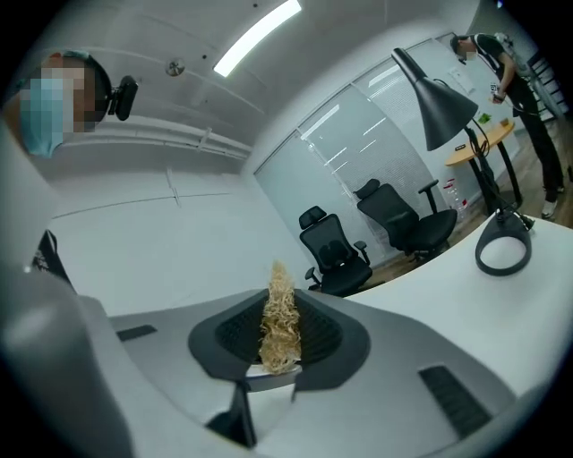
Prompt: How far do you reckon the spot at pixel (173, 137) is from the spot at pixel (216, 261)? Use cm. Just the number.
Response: 160.6

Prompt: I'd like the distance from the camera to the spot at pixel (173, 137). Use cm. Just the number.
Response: 118.9

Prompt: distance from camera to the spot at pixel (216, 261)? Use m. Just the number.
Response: 1.358

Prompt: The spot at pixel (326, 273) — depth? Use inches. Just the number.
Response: 59.2

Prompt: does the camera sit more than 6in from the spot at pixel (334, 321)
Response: No.

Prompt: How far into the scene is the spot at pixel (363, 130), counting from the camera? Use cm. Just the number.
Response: 143.9

